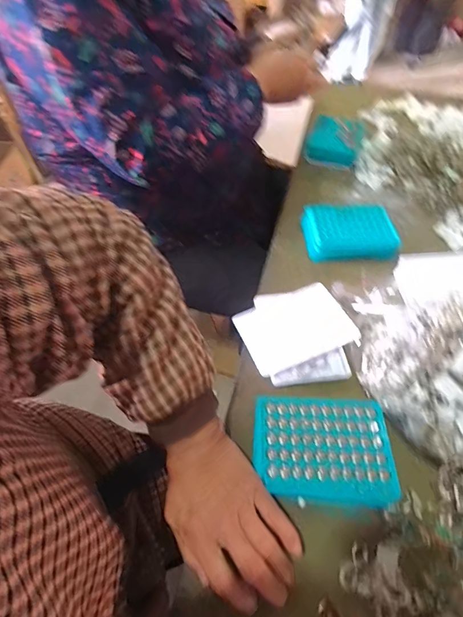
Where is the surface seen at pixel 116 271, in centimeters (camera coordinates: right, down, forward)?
(-8.6, -2.8, 28.6)

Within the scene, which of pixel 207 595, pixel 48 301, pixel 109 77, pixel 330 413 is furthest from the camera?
pixel 109 77

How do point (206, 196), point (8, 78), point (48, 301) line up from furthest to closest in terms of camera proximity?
point (206, 196) > point (8, 78) > point (48, 301)

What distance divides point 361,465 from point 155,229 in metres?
0.557

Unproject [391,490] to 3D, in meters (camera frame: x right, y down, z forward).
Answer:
(0.148, 0.168, 0.353)

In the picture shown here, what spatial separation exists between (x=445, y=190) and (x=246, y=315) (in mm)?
469

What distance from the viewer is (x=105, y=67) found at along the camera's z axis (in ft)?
1.614

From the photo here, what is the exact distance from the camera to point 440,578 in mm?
325

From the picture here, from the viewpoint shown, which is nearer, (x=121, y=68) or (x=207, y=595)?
(x=207, y=595)

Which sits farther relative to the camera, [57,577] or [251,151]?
[251,151]

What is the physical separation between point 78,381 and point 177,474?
983mm

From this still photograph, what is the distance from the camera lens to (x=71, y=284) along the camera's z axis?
0.783 ft

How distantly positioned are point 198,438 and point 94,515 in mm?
115

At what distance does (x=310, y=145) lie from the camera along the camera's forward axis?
0.759 metres

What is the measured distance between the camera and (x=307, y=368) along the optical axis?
1.487 ft

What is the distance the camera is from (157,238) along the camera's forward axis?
75.5 cm

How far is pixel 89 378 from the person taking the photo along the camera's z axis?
125.4 centimetres

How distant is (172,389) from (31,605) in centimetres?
16.6

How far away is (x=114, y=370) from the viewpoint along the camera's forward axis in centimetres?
32.0

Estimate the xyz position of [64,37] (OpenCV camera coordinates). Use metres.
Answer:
(-0.206, -0.334, 0.471)

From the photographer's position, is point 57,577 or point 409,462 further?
point 409,462

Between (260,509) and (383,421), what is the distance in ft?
0.520

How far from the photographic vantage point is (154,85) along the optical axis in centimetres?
52.1
